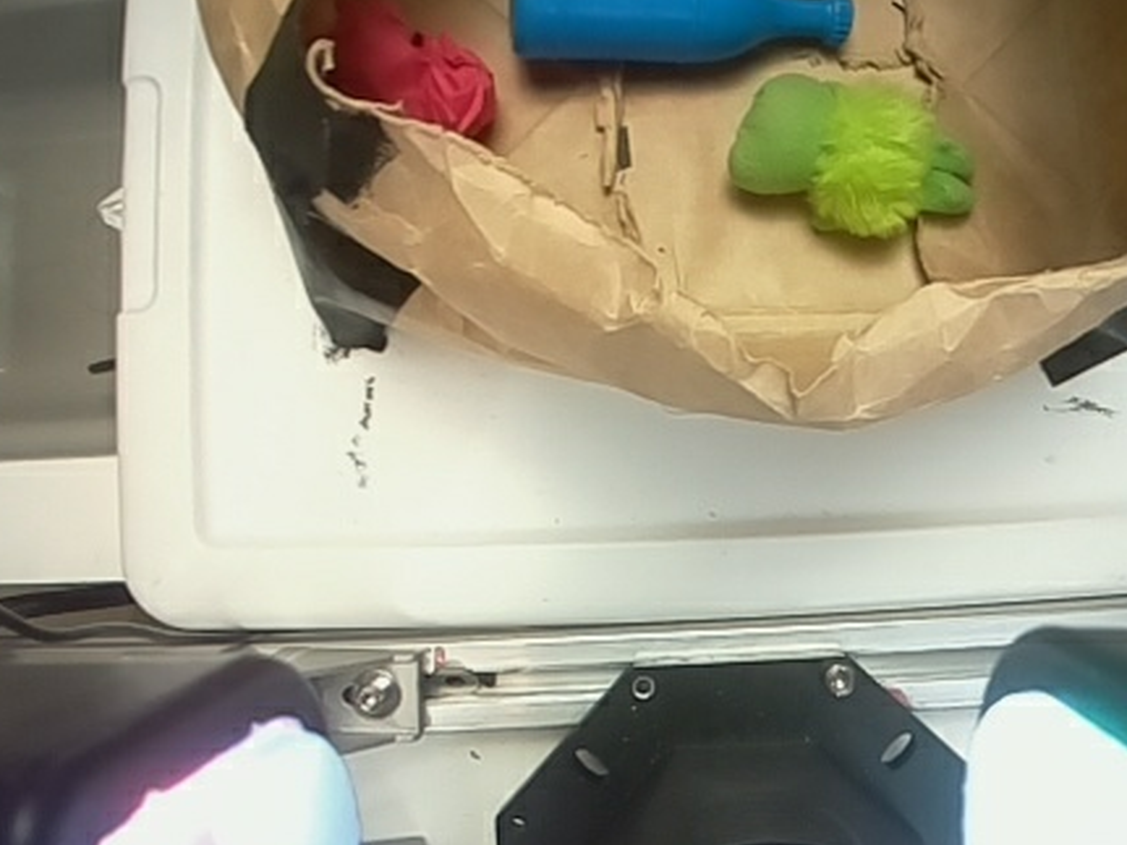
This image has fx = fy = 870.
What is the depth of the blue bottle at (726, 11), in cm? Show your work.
True span ≈ 11.0 cm
Edges: (514, 1), (851, 17)
Apparent span = sqrt((851 - 514)^2 + (17 - 1)^2) = 337 px
Depth = focal length * true span / apparent span = 870 * 11.0 / 337 = 28.4 cm
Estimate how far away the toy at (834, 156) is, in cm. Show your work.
True span ≈ 7.5 cm
Edges: (733, 148), (970, 168)
Apparent span = sqrt((970 - 733)^2 + (168 - 148)^2) = 238 px
Depth = focal length * true span / apparent span = 870 * 7.5 / 238 = 27.4 cm
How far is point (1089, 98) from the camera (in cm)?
28.4
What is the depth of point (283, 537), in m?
0.286
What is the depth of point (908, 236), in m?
0.284
